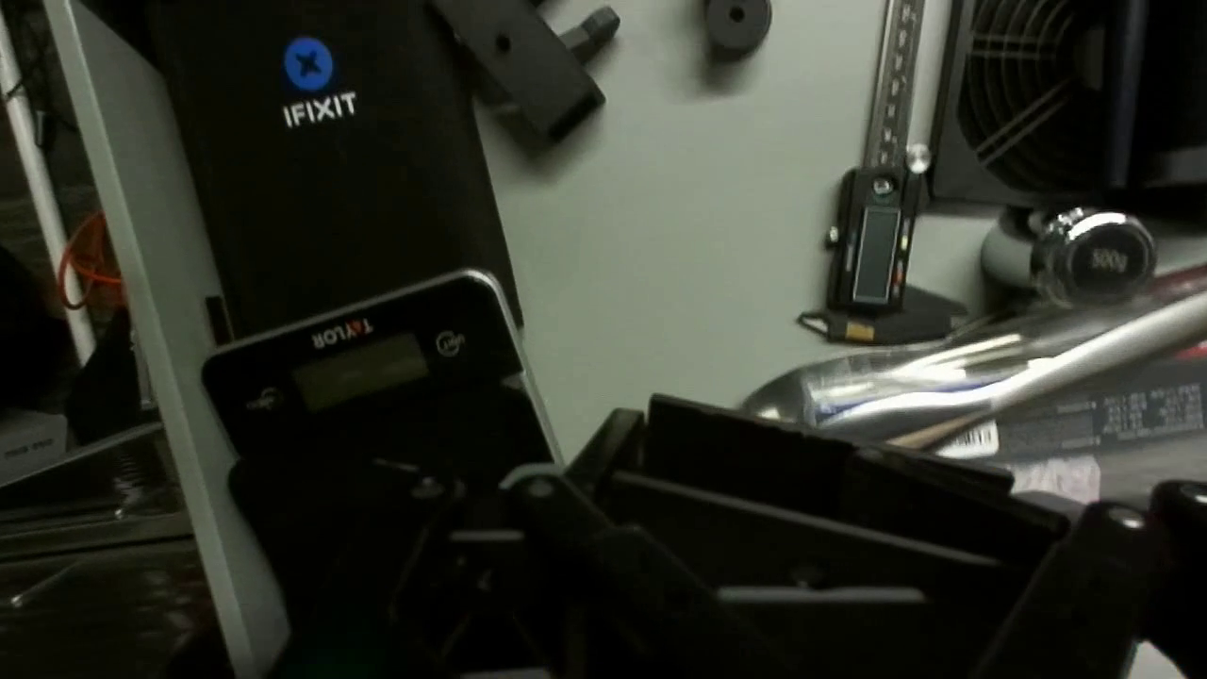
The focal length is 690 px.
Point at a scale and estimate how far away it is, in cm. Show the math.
Location: (388, 383)
Endpoints: (237, 454), (526, 361)
Size in pixels = sqrt((526 - 237)^2 + (454 - 361)^2) = 304 px
True size ≈ 14.6 cm
Depth = focal length * true size / size in pixels = 690 * 14.6 / 304 = 33.1 cm
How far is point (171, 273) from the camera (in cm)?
32.0
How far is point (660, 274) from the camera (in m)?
0.331
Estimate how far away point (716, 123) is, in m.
0.316
